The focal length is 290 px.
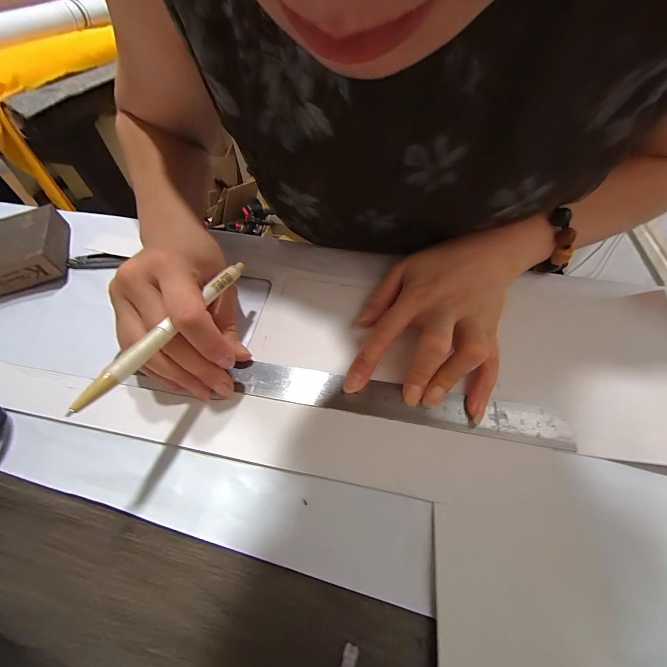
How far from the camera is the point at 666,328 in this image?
8.50 inches

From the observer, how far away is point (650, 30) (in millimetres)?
129

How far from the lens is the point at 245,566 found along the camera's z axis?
15.1 centimetres

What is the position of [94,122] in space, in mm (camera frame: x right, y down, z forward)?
(-593, -523, 714)

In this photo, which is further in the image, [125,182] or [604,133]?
[125,182]

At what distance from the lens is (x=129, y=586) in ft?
0.47

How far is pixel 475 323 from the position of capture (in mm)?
195

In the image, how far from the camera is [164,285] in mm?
172

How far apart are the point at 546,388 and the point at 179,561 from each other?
9.97 inches

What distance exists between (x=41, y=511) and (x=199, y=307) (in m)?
0.15

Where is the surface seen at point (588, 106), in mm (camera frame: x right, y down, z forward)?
(135, -120, 152)

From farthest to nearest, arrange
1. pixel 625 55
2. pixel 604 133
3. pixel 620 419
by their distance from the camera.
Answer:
pixel 620 419 > pixel 604 133 > pixel 625 55

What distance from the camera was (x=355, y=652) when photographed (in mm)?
129

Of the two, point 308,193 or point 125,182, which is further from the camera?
point 125,182

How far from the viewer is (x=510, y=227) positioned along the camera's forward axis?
0.732 feet

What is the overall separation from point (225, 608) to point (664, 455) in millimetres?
258

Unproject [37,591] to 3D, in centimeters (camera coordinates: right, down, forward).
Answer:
(-14.6, 12.7, 14.2)

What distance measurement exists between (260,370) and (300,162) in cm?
15.9

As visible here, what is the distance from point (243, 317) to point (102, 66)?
2.892ft

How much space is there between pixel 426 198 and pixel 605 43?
99 millimetres

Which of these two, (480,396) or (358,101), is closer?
(358,101)

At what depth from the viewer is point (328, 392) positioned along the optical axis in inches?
8.14

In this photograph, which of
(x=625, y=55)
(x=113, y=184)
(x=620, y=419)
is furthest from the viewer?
(x=113, y=184)
